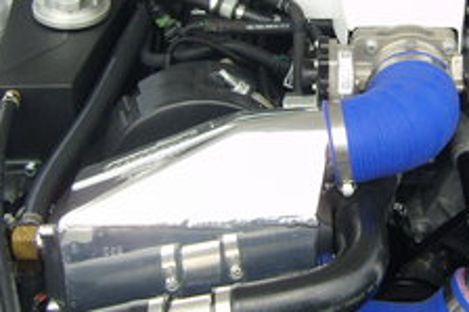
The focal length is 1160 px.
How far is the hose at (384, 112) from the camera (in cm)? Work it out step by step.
Edges: (324, 113), (460, 113)
True size ≈ 14.2 cm
Size in pixels = 460 - 324 = 136 px
Depth = focal length * true size / size in pixels = 1160 * 14.2 / 136 = 121.1 cm
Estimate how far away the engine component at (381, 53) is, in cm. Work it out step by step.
Edges: (327, 64), (462, 55)
True size ≈ 15.5 cm
Size in pixels = sqrt((462 - 327)^2 + (64 - 55)^2) = 135 px
Depth = focal length * true size / size in pixels = 1160 * 15.5 / 135 = 133.2 cm
